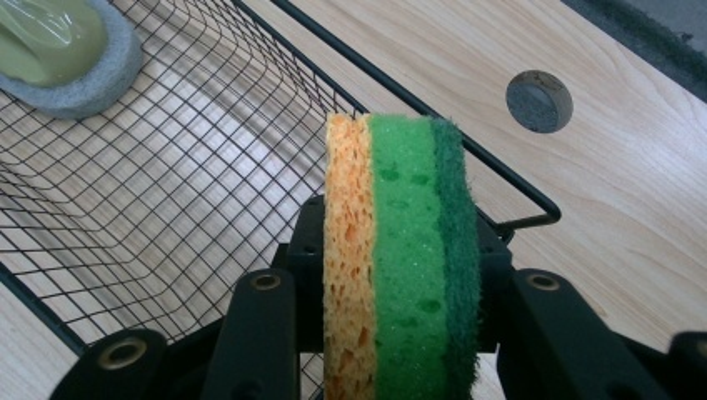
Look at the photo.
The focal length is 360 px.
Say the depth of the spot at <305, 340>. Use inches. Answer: Its depth is about 3.1 in.
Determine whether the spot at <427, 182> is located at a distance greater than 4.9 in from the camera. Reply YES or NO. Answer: NO
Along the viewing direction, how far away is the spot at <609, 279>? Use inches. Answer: Roughly 9.1 in.
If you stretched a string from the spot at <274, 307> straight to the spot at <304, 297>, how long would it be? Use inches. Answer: Approximately 0.5 in.
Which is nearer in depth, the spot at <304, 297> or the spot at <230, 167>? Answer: That's the spot at <304, 297>.
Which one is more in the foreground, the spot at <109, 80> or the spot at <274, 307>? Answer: The spot at <274, 307>, by the look of it.
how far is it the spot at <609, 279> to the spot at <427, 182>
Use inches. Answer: About 9.0 in, straight-line.
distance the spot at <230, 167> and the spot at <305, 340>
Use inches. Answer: Estimated: 6.7 in.
